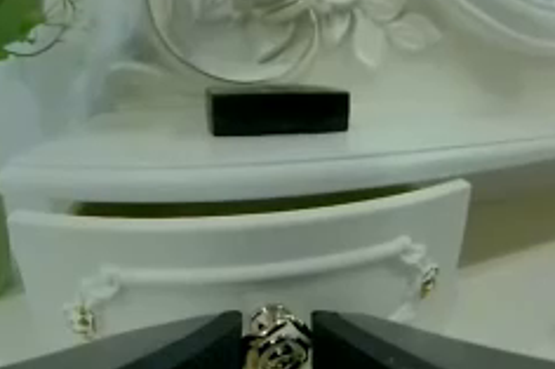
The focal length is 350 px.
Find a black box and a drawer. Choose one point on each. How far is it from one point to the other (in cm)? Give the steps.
Black box: at (281, 113), depth ≈ 14.6 cm
Drawer: at (236, 252), depth ≈ 10.2 cm
Offset in the image plane ≈ 4.7 cm
Depth offset = 14.6 - 10.2 = 4.4 cm
Total distance = √(offset in the image plane² + depth offset²) = √(4.7² + 4.4²) = 6.4 cm
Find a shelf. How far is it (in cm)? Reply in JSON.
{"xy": [542, 156], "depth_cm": 14.3}
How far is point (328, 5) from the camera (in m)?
0.225
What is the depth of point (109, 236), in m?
0.099
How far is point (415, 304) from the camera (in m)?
0.117
